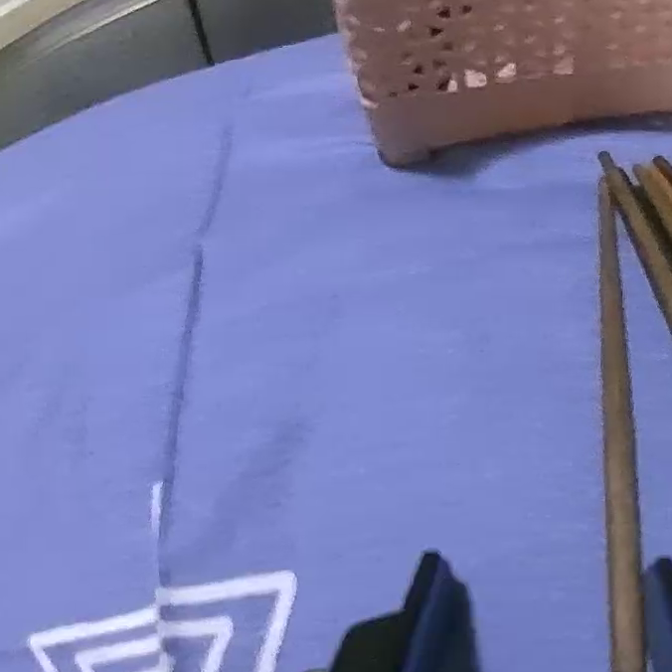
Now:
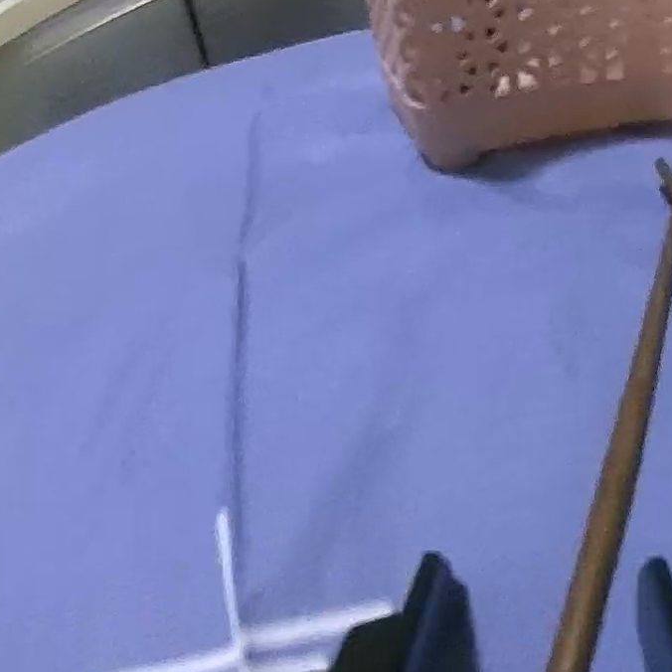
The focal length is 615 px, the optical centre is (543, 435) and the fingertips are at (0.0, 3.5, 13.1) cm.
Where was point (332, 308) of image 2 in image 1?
[274, 299]
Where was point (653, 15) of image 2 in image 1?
[600, 10]
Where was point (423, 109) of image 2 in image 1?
[374, 108]
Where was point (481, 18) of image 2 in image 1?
[425, 18]
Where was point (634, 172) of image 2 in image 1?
[581, 165]
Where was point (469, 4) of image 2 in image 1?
[412, 5]
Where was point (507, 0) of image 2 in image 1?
[450, 0]
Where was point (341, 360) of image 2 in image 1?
[275, 348]
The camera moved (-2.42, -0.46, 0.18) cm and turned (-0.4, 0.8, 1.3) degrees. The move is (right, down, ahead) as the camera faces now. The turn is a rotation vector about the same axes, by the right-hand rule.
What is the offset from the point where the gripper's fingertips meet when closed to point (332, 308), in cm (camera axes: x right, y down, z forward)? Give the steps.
Match in image 1: (274, 299)
Lens distortion: too large to triangulate
Depth by eye ≈ 16.6 cm
Right of the camera ≈ -6.0 cm
Down from the camera ≈ -3.6 cm
From the fingertips = (right, down, depth) - fingertips = (-6.0, -3.6, 16.6) - (0.0, 3.5, 13.1) = (-6.0, -7.1, 3.5) cm
Between the fingers? no
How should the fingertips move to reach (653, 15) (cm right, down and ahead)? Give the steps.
Match in image 1: (600, 10)
Lens distortion: too large to triangulate
Depth by eye ≈ 17.6 cm
Right of the camera ≈ 3.9 cm
Down from the camera ≈ -14.7 cm
From the fingertips = (right, down, depth) - fingertips = (3.9, -14.7, 17.6) - (0.0, 3.5, 13.1) = (3.9, -18.2, 4.5) cm
Between the fingers? no
